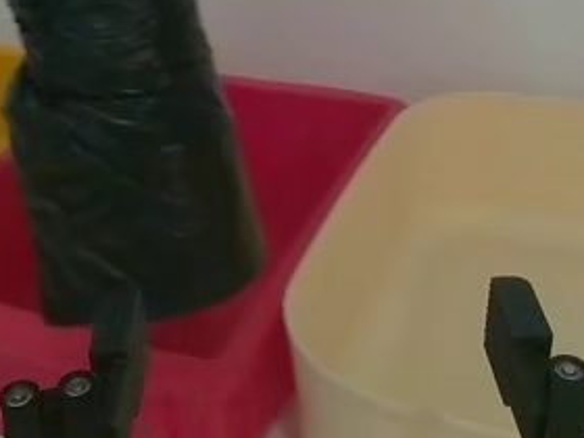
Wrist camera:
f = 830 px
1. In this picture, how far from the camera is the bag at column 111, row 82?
Roughly 20.8 cm from the viewpoint.
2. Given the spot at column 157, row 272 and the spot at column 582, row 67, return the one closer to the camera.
Closer: the spot at column 157, row 272
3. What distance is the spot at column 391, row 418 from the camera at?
The camera is 25.2 cm from the spot at column 391, row 418.
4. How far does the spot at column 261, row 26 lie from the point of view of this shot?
Roughly 54.5 cm from the viewpoint.
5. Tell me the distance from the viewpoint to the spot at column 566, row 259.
I'd estimate 45.2 cm.
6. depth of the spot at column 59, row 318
The camera is 24.3 cm from the spot at column 59, row 318.
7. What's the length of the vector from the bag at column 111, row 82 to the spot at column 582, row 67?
That's roughly 35.6 cm.
